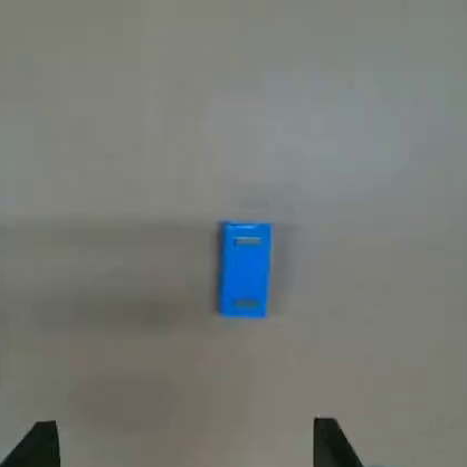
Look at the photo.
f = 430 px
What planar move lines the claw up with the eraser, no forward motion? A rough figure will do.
Right: 4 cm / up: 2 cm
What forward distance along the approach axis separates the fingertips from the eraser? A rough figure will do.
About 33 cm
